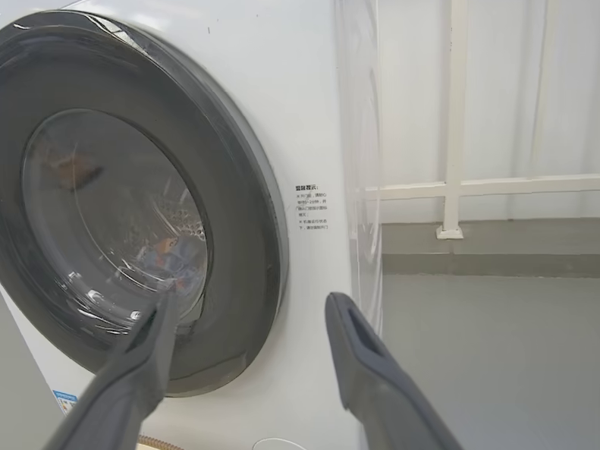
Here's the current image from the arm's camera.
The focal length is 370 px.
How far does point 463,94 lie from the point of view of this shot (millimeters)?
950 mm
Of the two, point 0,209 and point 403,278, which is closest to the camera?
point 0,209
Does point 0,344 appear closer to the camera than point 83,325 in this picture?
nope
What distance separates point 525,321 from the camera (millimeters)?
873 mm
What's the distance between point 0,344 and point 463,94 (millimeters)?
1437 mm
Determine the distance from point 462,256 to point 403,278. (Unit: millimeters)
158 mm
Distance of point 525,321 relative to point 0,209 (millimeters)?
1022 mm
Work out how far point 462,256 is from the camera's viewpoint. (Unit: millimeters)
1026 mm
